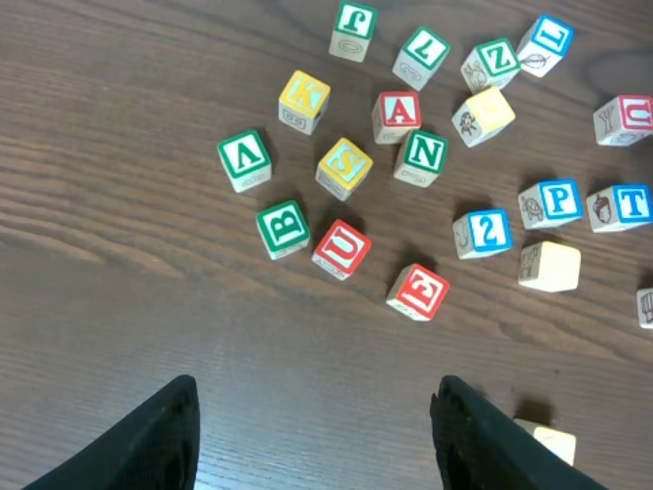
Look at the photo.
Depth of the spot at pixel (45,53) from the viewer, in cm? 34.2 cm
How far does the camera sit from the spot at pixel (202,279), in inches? 12.7 in
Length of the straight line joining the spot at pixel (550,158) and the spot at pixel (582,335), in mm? 146 mm
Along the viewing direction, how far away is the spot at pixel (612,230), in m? 0.363 m
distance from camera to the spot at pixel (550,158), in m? 0.375 m
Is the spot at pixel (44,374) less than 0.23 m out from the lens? nope
